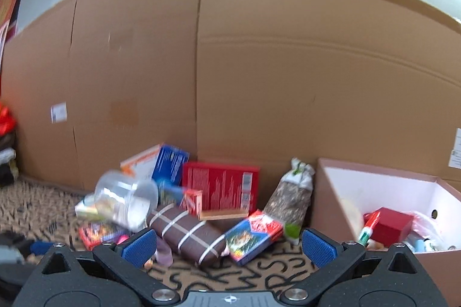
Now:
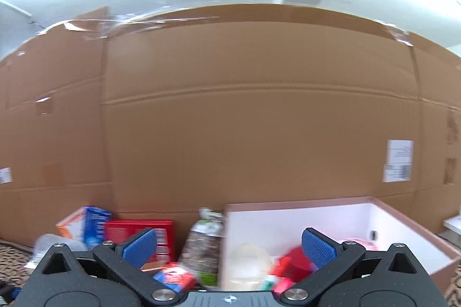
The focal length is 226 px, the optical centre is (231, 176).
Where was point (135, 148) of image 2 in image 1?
[229, 89]
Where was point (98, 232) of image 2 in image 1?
[172, 173]
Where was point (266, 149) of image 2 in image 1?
[360, 111]
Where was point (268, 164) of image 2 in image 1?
[359, 126]
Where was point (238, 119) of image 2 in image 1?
[339, 78]
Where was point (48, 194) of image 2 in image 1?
[113, 132]
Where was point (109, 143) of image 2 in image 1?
[199, 82]
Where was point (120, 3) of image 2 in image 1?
out of view
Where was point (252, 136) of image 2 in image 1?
[350, 96]
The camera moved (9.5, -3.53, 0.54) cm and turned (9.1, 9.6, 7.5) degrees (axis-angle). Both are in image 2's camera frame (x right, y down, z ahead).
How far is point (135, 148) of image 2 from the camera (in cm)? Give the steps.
Same point in image 1: (229, 89)
Lens distortion: too large to triangulate
Depth by eye: about 39.4 cm
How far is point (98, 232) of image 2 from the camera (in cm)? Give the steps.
Same point in image 1: (172, 173)
Lens distortion: too large to triangulate
Depth by eye: about 37.9 cm
